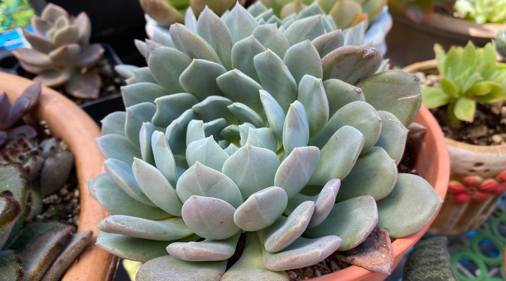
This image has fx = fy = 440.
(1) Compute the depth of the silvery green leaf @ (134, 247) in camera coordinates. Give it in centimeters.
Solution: 18.9
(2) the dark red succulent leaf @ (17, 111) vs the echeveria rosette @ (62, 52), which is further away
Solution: echeveria rosette
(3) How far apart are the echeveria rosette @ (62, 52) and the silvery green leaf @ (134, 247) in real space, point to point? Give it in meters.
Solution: 0.198
